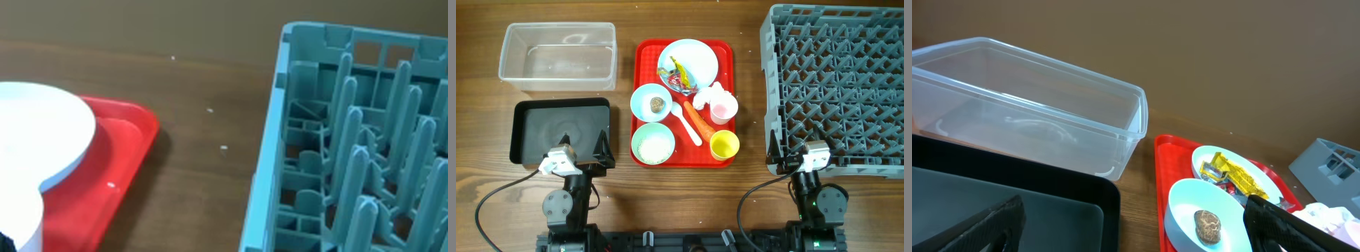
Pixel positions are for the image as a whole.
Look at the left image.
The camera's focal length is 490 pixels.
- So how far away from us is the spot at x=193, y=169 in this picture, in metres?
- 0.437 metres.
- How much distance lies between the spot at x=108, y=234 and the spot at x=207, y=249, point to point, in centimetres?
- 7.2 centimetres.
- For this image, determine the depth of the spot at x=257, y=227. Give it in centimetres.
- 23.1 centimetres.
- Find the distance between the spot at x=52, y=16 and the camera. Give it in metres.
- 0.636 metres.
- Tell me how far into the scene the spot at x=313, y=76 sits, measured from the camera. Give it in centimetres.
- 50.8 centimetres.
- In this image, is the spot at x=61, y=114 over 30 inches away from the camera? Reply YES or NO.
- NO.
